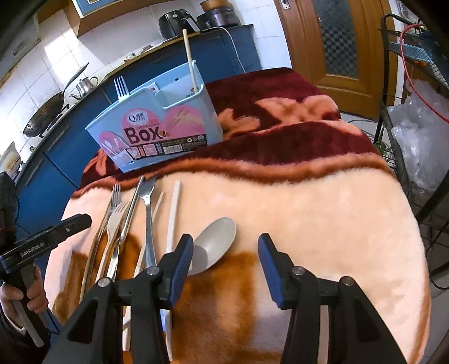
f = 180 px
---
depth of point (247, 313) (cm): 8.9
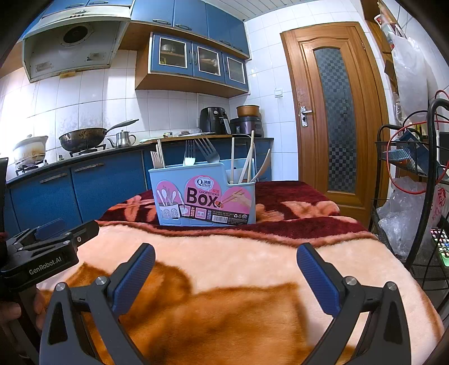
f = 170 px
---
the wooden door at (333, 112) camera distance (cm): 107.2
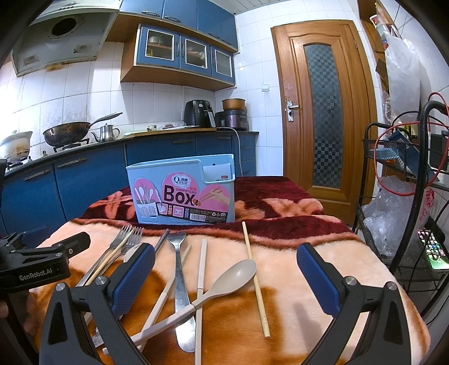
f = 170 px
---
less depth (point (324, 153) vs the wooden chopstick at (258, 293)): wooden chopstick at (258, 293)
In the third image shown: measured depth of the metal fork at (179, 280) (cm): 15.3
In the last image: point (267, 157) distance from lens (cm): 160.9
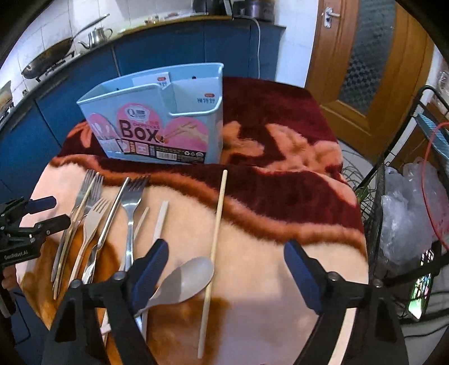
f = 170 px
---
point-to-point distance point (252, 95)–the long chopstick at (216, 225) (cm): 28.4
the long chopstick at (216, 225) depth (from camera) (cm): 16.0
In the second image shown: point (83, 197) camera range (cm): 58.7
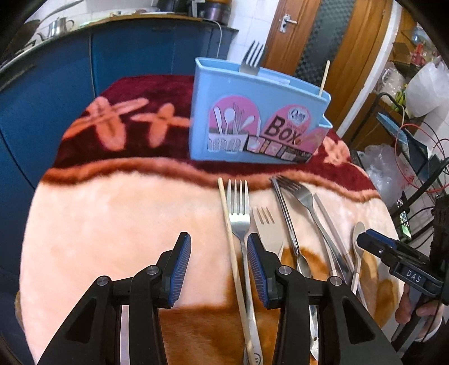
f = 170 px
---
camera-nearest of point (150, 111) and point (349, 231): point (349, 231)
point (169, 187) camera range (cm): 16.6
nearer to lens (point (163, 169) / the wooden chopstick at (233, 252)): wooden chopstick at (233, 252)
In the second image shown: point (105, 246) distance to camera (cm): 22.9
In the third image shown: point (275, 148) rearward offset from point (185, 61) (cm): 49.4
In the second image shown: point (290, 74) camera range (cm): 119.0
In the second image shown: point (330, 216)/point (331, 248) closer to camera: point (331, 248)
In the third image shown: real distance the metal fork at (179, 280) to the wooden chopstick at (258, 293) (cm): 7.7
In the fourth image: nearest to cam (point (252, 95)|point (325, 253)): point (325, 253)
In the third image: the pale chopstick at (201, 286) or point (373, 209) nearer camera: pale chopstick at (201, 286)
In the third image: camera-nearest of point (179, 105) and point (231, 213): point (231, 213)
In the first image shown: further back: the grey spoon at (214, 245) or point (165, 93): point (165, 93)
